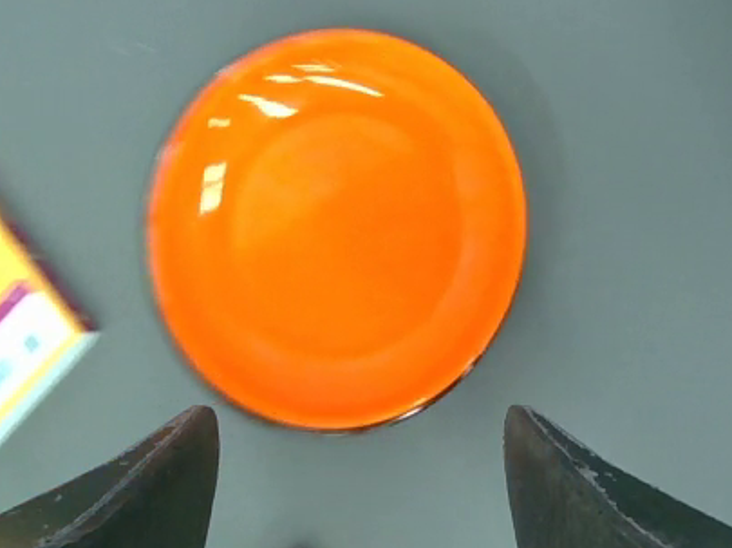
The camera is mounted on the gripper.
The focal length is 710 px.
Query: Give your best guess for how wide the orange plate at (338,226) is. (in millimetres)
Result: 153 mm
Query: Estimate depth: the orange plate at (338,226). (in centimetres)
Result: 28.5 cm
